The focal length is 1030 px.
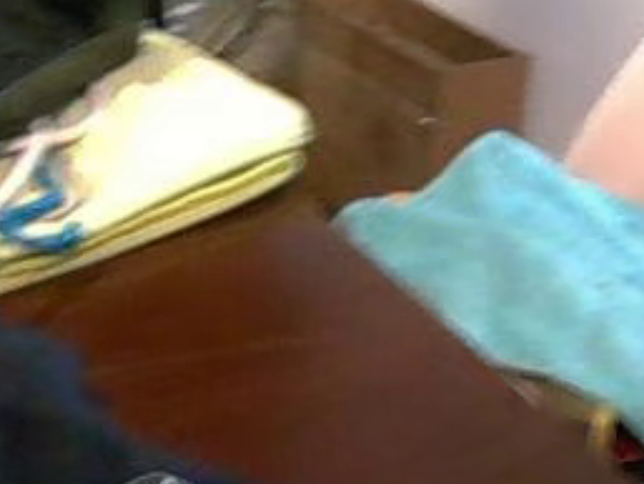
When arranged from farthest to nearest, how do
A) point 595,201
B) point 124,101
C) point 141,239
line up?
1. point 595,201
2. point 124,101
3. point 141,239

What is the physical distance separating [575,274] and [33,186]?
0.840ft

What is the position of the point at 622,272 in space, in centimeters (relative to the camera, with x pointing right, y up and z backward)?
(16.8, -1.7, -57.2)

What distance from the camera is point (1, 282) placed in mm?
419

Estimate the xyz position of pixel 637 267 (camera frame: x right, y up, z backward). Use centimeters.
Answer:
(17.9, -1.4, -57.8)

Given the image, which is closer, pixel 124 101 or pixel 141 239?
pixel 141 239

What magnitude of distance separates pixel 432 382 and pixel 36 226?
17.3 cm

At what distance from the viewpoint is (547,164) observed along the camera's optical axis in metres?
0.642

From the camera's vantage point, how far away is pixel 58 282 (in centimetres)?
42.7

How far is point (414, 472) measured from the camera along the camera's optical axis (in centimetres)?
33.2

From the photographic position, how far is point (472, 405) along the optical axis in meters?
0.365

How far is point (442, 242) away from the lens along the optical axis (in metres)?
0.537

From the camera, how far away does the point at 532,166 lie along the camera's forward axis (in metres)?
0.634

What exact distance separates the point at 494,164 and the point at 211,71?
7.05 inches

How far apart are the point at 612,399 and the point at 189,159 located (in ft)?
0.733

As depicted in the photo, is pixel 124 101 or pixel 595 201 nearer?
pixel 124 101

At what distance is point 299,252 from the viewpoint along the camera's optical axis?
45.8 centimetres
